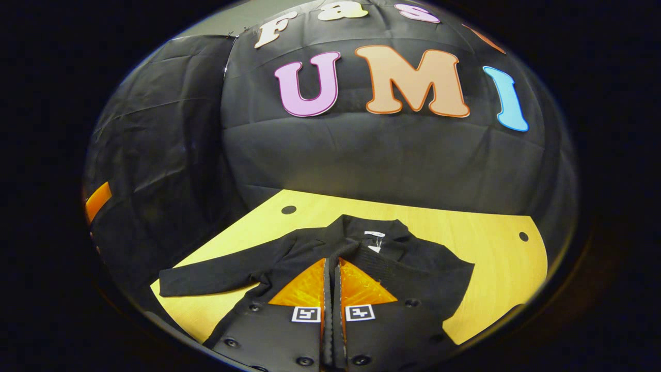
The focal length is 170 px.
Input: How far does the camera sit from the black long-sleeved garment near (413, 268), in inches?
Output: 11.3 inches
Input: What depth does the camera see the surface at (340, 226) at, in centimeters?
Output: 44.8 centimeters
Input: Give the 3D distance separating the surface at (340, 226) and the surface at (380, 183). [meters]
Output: 0.273 meters
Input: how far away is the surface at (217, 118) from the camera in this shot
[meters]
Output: 0.729 meters
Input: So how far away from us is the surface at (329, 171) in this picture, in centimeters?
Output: 66.6 centimeters
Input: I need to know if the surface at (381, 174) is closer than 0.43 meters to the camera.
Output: No
